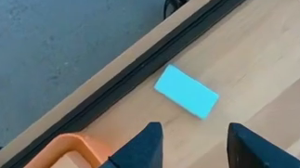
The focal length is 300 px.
in gripper frame, up/down to the orange tray at pixel (58,159)?
Down: 11.0 cm.
How far does the camera sit from the orange tray at pixel (58,159)?
Approx. 28.9 cm.
Where does the orange tray at pixel (58,159) sit laterally compared with the fingertips?
Left: 11.6 cm.
